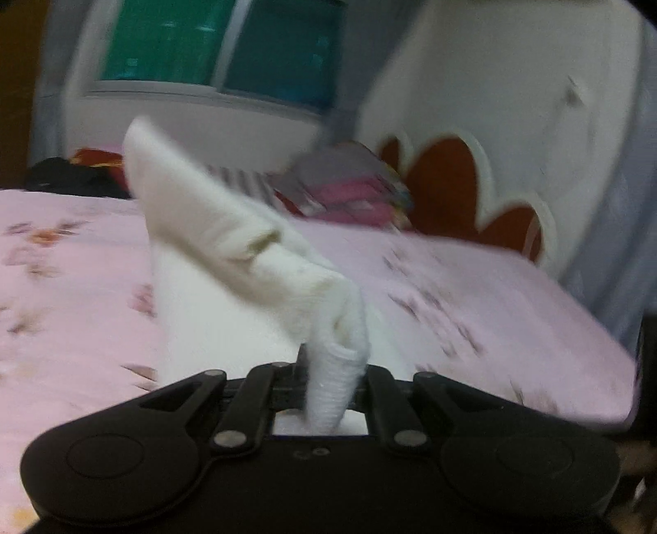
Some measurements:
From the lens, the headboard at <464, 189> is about 1.30 m away.
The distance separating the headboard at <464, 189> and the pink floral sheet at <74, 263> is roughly 1.47 m.
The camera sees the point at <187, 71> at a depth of 1.41 m.
